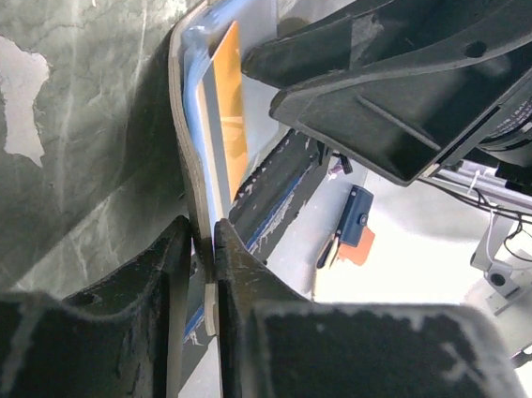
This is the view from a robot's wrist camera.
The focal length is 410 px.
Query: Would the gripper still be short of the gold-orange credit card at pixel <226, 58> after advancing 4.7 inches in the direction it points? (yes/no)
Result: no
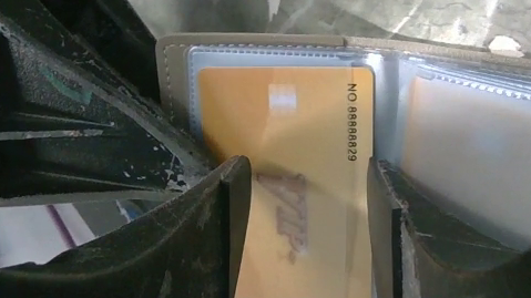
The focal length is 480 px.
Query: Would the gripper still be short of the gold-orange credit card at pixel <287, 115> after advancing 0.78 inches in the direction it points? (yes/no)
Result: no
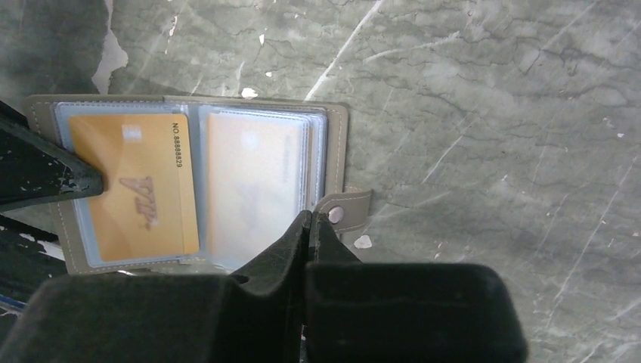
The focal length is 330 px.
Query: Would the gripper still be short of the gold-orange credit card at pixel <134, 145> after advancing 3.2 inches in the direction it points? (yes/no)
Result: no
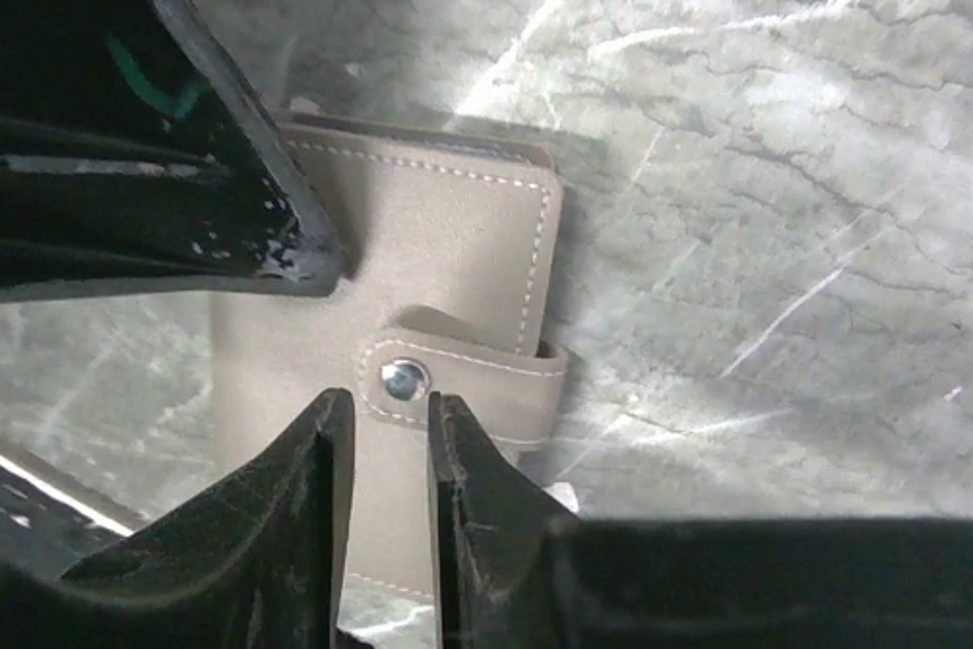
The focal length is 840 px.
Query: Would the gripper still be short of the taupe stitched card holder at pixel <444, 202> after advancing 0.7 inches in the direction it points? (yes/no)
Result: yes
